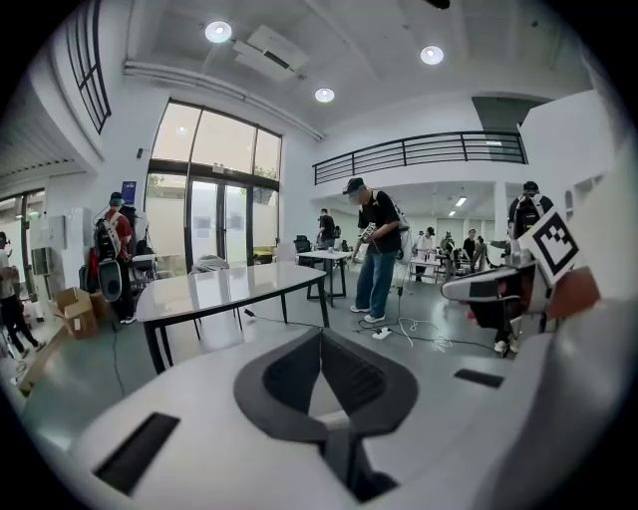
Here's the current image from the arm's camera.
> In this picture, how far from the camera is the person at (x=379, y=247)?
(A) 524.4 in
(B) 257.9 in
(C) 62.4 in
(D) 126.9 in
C
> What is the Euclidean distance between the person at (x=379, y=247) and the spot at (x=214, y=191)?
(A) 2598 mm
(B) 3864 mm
B
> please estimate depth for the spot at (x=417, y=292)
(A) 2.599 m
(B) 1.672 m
A
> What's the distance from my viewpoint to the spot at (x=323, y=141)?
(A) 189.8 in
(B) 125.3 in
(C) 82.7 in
A
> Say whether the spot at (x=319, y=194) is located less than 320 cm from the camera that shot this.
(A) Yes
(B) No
B
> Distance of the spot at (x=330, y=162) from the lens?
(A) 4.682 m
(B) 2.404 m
A
